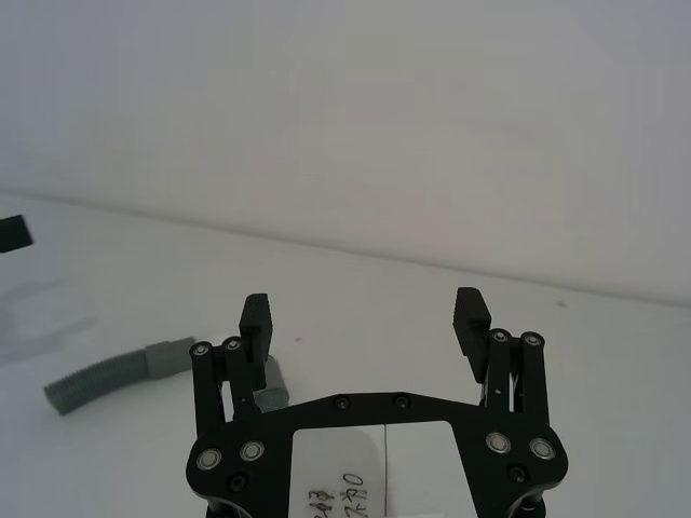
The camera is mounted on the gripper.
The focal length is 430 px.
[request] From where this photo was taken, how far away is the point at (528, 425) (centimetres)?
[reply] 10.8 cm
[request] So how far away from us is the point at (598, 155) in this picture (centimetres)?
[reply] 37.2 cm
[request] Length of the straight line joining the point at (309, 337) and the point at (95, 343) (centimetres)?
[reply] 17.4 cm
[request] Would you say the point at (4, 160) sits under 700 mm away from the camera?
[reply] yep
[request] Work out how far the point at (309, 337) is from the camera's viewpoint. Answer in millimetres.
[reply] 362 mm
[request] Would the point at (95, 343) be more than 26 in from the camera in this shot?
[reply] nope
